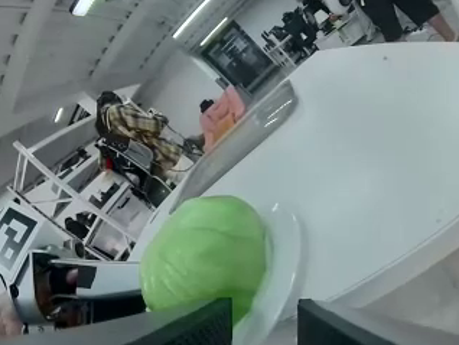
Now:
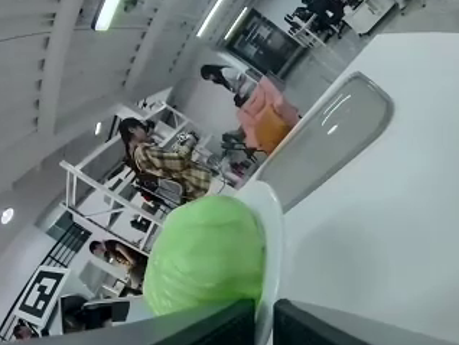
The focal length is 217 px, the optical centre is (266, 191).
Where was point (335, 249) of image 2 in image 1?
hidden
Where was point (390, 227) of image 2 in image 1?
[261, 190]
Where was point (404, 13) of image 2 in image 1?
[370, 44]
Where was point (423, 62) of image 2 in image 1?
[333, 69]
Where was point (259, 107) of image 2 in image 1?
[221, 114]
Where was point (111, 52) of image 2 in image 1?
[85, 39]
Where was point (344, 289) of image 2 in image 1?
hidden
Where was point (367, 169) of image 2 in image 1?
[263, 151]
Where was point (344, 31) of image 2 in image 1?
[314, 54]
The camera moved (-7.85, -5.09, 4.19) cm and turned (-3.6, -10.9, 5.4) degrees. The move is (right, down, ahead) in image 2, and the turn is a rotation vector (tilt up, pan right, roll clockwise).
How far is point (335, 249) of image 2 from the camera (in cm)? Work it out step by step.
Same point in image 1: hidden, so can't triangulate
Depth by eye ~ 23.4 cm
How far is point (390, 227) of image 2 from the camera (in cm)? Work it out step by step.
Same point in image 1: (261, 190)
Lens distortion: too large to triangulate
Depth by eye ~ 18.8 cm
